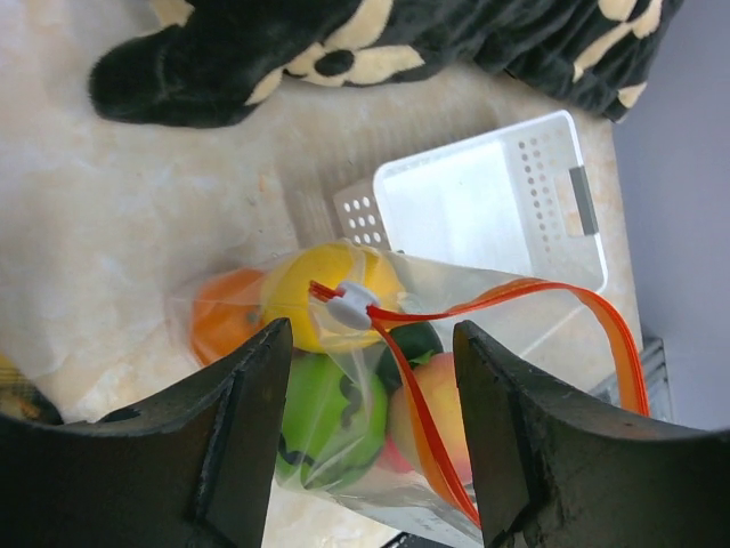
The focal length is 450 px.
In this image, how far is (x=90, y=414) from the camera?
28.9 centimetres

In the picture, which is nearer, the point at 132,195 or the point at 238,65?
the point at 238,65

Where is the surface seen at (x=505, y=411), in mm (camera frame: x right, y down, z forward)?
(28, 28, 91)

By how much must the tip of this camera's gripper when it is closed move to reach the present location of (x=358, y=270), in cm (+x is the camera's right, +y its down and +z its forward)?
(-0.8, -2.2, 9.5)

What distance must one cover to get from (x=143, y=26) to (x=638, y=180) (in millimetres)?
745

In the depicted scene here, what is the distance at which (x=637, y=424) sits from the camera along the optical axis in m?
0.07

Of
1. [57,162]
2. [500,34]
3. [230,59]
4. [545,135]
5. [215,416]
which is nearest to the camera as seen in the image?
[215,416]

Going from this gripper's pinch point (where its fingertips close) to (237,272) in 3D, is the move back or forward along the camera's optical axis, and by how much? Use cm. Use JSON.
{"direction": "forward", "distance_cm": 14.4}

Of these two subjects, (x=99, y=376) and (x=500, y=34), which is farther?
(x=500, y=34)

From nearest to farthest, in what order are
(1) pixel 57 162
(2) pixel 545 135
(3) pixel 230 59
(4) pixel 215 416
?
(4) pixel 215 416
(3) pixel 230 59
(1) pixel 57 162
(2) pixel 545 135

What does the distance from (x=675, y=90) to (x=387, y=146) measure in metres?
0.53

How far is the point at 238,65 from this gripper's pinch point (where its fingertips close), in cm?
19.8

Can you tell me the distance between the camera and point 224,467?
0.08m

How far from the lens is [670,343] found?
0.77 m

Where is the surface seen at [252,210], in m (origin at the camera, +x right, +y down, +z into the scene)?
(-0.095, -0.051, 0.358)

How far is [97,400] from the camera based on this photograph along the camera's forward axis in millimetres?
292

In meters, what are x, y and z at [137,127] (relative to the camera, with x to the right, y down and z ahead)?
(-0.164, -0.104, 0.311)

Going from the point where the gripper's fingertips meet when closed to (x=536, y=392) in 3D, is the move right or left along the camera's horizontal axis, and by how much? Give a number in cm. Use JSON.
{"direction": "right", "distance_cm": 3.2}

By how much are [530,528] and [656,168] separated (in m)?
0.80

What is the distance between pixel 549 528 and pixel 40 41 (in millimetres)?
368

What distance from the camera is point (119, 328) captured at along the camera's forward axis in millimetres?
301

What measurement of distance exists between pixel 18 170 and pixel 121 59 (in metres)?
0.10

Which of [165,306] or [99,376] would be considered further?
[165,306]

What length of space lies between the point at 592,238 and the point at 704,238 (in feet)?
1.02

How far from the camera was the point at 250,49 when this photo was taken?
254 millimetres

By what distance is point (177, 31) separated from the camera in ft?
0.81

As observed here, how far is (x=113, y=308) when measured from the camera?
0.30 metres
